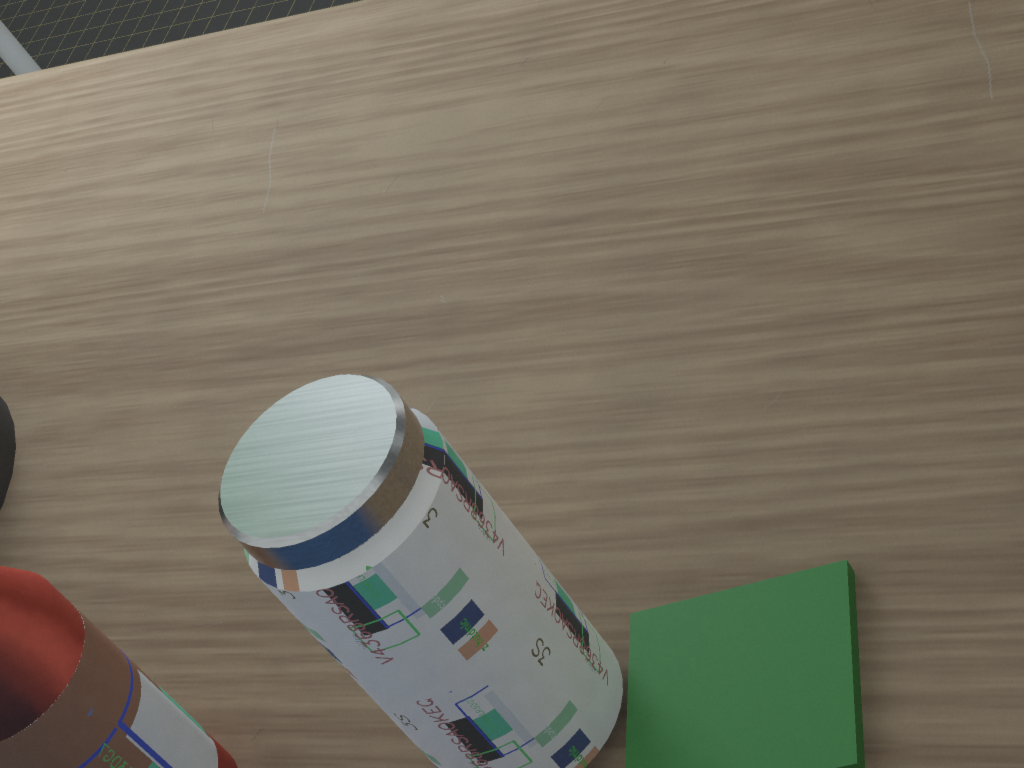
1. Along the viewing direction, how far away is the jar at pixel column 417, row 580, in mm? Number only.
616
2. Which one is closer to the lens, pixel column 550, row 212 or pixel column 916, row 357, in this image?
pixel column 916, row 357
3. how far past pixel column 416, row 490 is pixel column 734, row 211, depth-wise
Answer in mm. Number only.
222
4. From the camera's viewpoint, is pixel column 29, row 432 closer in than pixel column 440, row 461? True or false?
False
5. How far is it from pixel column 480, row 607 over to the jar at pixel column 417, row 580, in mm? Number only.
27
